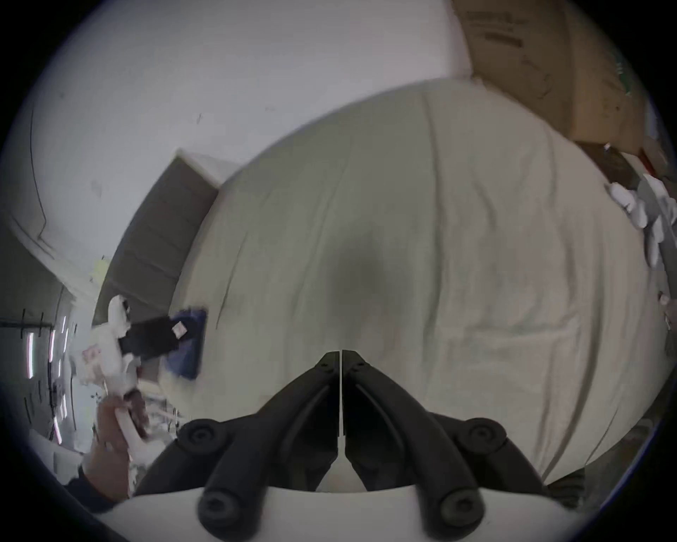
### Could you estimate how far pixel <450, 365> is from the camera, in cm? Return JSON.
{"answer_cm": 19.7}

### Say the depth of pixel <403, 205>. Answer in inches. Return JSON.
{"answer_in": 12.6}

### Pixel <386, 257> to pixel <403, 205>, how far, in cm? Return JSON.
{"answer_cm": 10.3}

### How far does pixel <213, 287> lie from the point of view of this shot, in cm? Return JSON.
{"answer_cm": 52.2}

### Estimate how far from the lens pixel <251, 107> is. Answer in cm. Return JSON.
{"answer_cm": 66.8}

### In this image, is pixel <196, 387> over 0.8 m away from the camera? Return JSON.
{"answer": false}

